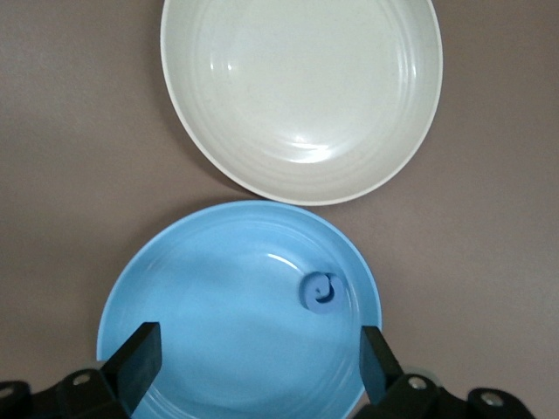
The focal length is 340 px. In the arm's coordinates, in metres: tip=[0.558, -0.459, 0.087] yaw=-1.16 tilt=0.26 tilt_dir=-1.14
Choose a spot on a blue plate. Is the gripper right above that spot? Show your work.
Blue plate: at (218, 277)
Spot straight below the gripper: (237, 288)
Error right in the image ≈ -0.013 m
Error up in the image ≈ 0.010 m
Image right, in the arm's axes = (cos(yaw), sin(yaw)) = (cos(-1.16), sin(-1.16)) = (0.399, -0.917)
Image up, in the arm's axes = (-sin(yaw), cos(yaw)) = (0.917, 0.399)
Move = error right × image right + error up × image up = -0.013 × (0.399, -0.917) + 0.010 × (0.917, 0.399) = (0.004, 0.016) m
Target = tip + move = (0.558, -0.459) + (0.004, 0.016) = (0.562, -0.443) m
Distance to move = √(0.004² + 0.016²) = 0.016 m
Lined up (within 0.02 m)? 0.016 < 0.02, so yes
